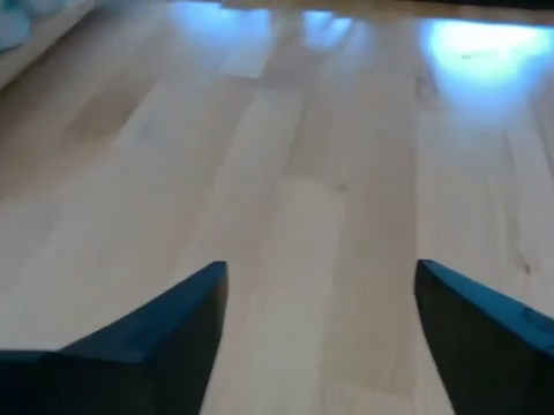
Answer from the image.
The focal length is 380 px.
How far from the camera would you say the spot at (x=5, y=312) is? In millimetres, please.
208 millimetres
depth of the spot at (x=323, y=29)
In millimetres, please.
397 millimetres
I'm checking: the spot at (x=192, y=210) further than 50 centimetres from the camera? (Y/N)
N
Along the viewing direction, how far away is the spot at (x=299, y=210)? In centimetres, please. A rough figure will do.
25 centimetres
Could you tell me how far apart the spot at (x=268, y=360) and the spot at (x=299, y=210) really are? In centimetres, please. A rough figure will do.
10 centimetres
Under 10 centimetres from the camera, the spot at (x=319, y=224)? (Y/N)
N
